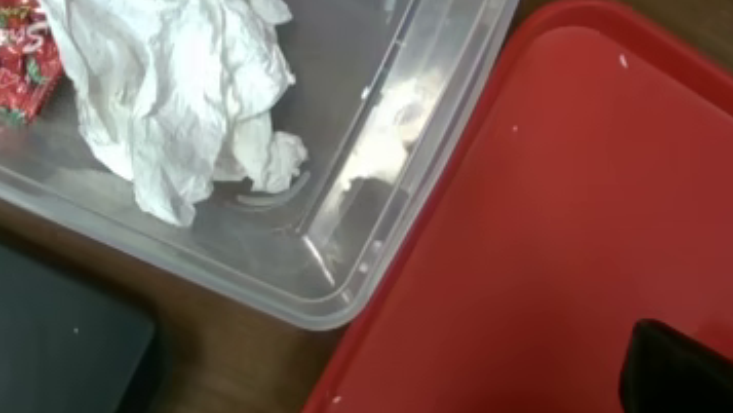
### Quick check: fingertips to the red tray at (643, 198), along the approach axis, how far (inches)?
9.3 in

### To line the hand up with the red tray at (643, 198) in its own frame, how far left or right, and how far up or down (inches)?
7.3 in right, then 5.0 in down

